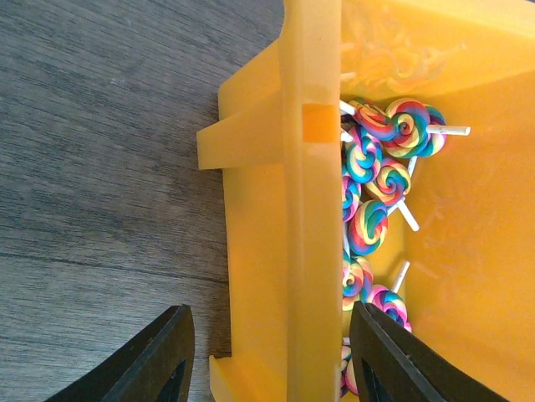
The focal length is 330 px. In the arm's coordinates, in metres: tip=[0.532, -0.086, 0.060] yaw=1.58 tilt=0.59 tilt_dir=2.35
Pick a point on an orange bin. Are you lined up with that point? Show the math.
Orange bin: pixel (457, 54)
Where the gripper would land: (272, 323)
Gap right in the picture ≈ 0.069 m
Gap up in the picture ≈ 0.085 m
Picture right, in the arm's axes = (cos(yaw), sin(yaw)) = (cos(1.58), sin(1.58)) = (-0.009, 1.000)
Picture up, in the arm's axes = (-sin(yaw), cos(yaw)) = (-1.000, -0.009)
Move = gap right × picture right + gap up × picture up = 0.069 × (-0.009, 1.000) + 0.085 × (-1.000, -0.009) = (-0.086, 0.068) m
Target = tip + move = (0.532, -0.086) + (-0.086, 0.068) = (0.446, -0.018) m
Distance to move = √((-0.086)² + 0.068²) = 0.110 m
Lined up (within 0.02 m)? 0.110 ≥ 0.02, so no
